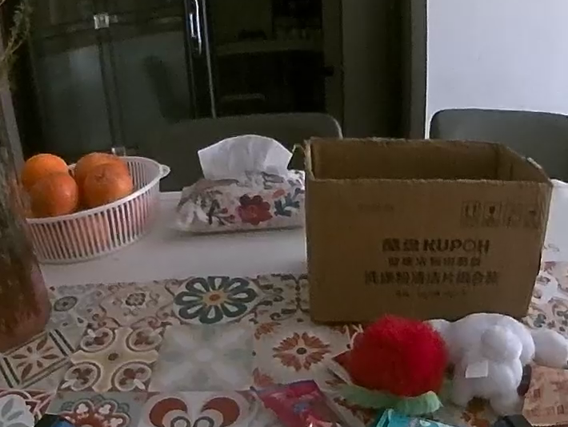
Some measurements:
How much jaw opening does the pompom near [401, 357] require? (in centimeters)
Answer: I'd estimate 7.8 cm.
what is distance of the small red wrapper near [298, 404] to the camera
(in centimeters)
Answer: That's 36.4 cm.
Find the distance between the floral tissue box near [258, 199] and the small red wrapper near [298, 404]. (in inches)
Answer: It comes to 14.6 in.
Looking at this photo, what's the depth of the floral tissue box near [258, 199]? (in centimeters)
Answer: Looks like 66.9 cm.
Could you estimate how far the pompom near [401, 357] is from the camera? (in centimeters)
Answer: Maybe 35.6 cm.
